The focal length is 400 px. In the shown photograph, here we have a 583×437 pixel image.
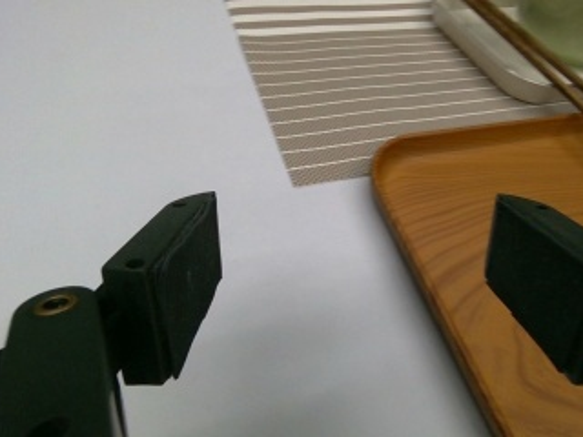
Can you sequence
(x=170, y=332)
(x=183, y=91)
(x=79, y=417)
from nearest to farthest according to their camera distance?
(x=79, y=417), (x=170, y=332), (x=183, y=91)

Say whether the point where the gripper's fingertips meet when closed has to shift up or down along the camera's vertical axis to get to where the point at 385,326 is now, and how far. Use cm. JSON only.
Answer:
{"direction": "down", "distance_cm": 4.1}

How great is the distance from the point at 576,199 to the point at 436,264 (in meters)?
0.098

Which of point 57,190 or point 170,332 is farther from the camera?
point 57,190

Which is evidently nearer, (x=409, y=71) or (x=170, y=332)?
(x=170, y=332)

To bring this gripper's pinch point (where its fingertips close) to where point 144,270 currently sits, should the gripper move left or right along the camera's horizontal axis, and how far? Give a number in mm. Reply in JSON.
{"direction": "left", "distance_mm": 46}

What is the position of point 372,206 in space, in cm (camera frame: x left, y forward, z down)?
(-4.1, 19.4, -0.6)

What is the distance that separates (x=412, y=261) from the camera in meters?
0.161

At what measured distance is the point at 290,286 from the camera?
0.165 m

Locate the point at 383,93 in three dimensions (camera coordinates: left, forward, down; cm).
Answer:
(-6.1, 25.5, -8.2)

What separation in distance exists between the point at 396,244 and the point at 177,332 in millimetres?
122

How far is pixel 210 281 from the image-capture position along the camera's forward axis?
0.331ft

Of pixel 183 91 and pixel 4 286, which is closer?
pixel 4 286

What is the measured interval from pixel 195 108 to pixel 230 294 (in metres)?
0.115

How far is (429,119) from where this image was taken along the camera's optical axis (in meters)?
0.240

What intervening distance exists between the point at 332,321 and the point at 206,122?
0.425 feet

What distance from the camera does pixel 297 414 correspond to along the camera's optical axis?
13.6 centimetres

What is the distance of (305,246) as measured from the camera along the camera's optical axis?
0.583ft

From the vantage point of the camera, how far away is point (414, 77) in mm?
271

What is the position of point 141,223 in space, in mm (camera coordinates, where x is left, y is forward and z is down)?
(61, 167, 2)

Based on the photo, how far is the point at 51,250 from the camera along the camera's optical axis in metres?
0.157

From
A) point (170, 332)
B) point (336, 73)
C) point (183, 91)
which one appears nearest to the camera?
point (170, 332)

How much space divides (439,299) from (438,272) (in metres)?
0.022

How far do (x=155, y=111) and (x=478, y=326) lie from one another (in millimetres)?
187

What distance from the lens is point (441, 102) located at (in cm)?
25.3

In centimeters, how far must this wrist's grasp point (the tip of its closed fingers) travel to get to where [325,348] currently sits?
6.2

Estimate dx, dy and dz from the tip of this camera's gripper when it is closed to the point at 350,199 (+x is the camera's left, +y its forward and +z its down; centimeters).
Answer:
(-1.0, 8.6, -1.2)
